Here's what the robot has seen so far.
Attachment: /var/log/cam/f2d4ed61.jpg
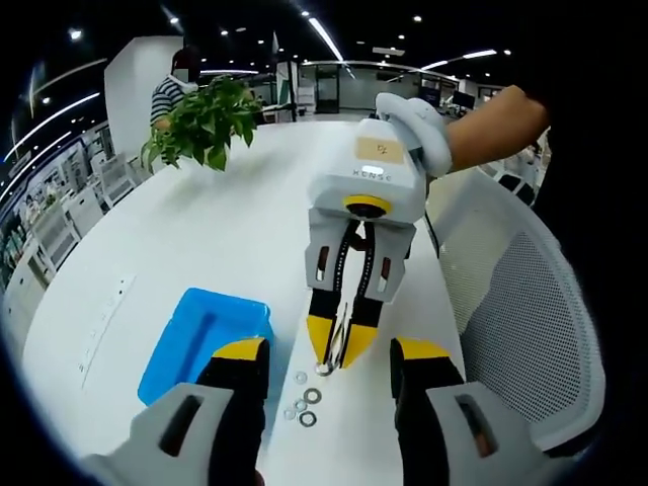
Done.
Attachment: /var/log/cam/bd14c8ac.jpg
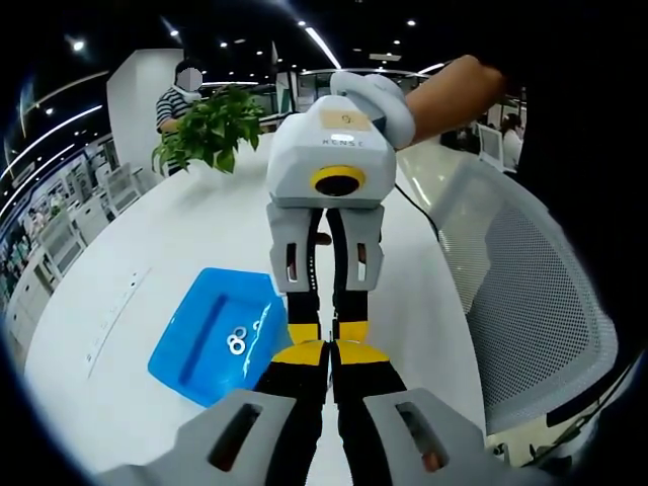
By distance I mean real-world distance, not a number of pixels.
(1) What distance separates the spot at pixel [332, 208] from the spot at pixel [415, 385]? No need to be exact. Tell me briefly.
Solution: About 20 centimetres.
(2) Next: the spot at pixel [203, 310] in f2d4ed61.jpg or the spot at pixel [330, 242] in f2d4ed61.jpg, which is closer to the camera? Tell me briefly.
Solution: The spot at pixel [330, 242] in f2d4ed61.jpg.
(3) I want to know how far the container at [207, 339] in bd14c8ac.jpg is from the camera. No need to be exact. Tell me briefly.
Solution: Estimated at 22 centimetres.
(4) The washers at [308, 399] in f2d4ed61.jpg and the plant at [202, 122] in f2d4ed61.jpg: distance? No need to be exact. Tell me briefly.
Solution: roughly 59 centimetres
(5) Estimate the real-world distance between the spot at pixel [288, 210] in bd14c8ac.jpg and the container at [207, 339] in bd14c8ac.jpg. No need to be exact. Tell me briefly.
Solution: Approximately 21 centimetres.
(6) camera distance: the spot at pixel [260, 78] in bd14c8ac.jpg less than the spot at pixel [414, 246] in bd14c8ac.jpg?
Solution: No
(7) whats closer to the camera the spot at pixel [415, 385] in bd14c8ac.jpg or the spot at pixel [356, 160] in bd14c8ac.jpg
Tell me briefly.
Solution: Closer: the spot at pixel [356, 160] in bd14c8ac.jpg
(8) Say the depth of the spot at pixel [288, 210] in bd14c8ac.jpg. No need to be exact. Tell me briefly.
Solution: Around 14 centimetres.
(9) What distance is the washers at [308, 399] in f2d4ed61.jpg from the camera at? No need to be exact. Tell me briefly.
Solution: Maybe 18 centimetres.
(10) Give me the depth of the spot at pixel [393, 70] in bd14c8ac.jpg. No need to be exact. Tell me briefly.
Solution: Approximately 407 centimetres.
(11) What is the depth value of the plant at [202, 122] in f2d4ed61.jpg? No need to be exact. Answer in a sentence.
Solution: It's 40 centimetres away.
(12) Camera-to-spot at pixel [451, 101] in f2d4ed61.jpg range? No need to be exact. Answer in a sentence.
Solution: That's 351 centimetres.
